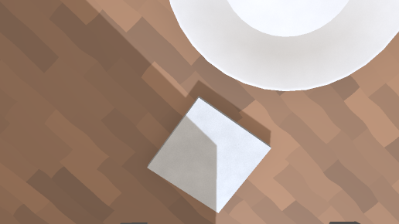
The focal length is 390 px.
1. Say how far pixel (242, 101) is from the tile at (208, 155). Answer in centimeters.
Roughly 6.1 cm.
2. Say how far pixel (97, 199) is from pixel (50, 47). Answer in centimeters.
Roughly 15.4 cm.
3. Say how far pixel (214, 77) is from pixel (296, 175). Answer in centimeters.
Roughly 12.8 cm.
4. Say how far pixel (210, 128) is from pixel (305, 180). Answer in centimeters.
Roughly 11.3 cm.
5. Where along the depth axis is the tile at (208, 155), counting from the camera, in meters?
Its depth is about 0.368 m.
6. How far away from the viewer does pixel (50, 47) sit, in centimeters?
I'd say 34.6 cm.
